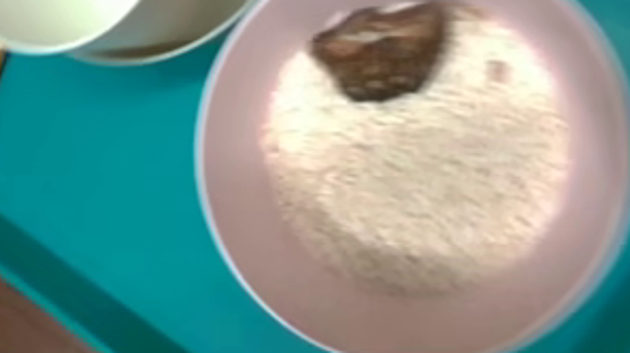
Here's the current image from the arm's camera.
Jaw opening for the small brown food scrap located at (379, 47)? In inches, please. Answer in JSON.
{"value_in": 1.0}
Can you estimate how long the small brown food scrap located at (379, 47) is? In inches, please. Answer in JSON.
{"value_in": 1.6}
